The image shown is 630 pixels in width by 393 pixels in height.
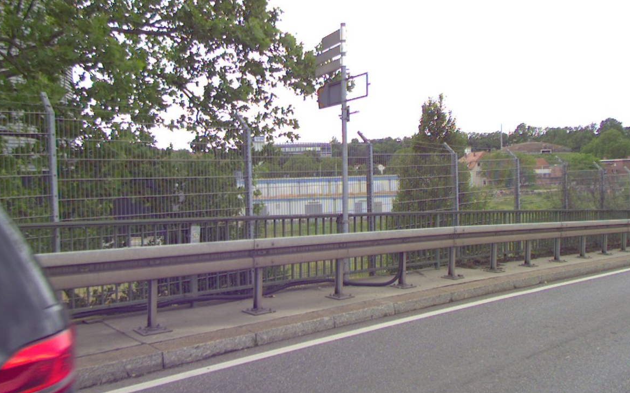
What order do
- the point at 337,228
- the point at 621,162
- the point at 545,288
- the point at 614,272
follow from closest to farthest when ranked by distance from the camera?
the point at 337,228, the point at 545,288, the point at 614,272, the point at 621,162

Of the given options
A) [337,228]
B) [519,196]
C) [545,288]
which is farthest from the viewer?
[519,196]

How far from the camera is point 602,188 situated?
1558cm

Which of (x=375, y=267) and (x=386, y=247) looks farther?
(x=375, y=267)

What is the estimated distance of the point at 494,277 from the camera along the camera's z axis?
876 cm

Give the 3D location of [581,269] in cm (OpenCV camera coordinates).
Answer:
(505, 134, 1070)

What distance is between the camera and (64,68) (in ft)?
23.1

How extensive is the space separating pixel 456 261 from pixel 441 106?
691 centimetres

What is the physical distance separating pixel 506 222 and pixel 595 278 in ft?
6.54

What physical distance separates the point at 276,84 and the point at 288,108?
191cm

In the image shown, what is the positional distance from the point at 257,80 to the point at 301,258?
5897mm

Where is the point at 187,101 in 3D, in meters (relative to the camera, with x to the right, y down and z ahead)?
(-2.79, -1.99, 11.51)

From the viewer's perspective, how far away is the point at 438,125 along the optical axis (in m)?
14.6

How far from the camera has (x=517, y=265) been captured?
10.3m

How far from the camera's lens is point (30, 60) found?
7.13 m

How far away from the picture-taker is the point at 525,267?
10019 millimetres

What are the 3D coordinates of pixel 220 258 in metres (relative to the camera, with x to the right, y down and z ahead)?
(-0.98, 0.61, 5.46)

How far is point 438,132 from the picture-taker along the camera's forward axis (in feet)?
47.8

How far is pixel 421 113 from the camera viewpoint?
48.2 ft

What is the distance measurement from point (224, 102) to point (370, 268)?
16.2ft

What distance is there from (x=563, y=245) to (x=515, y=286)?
3.40 metres

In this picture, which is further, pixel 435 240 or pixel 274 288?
pixel 274 288
